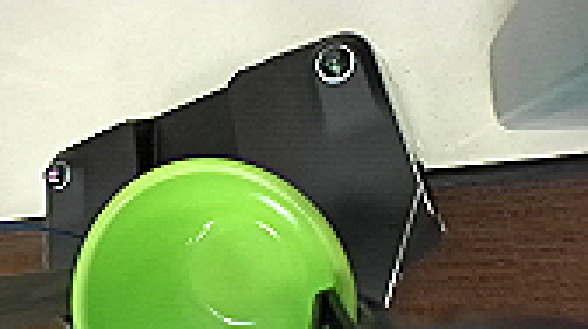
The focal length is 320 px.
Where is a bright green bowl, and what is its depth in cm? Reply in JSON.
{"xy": [211, 253], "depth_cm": 17.3}
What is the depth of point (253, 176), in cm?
16.0
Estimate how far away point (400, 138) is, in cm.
39.1
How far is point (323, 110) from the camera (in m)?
0.429
